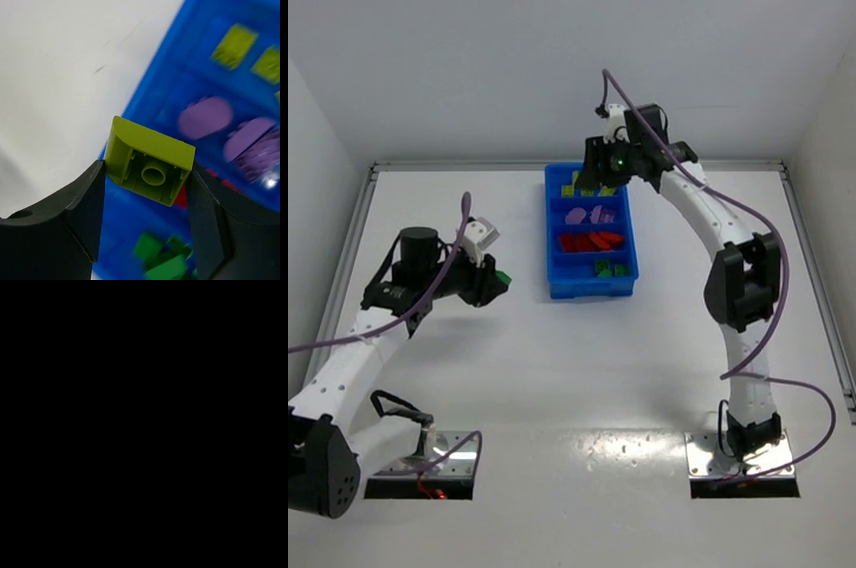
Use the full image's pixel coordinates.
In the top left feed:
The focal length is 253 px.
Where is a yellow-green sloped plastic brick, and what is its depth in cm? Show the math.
Position in the image: (149, 158)
Endpoints: (107, 147), (187, 179)
Size in the image = sqrt((187 - 107)**2 + (179 - 147)**2) = 86 px
Real size ~ 4.6 cm
Depth = focal length * real size / size in the image = 253 * 4.6 / 86 = 13.5 cm
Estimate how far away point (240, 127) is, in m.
0.282
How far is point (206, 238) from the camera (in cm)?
9.4
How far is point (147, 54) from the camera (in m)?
0.364
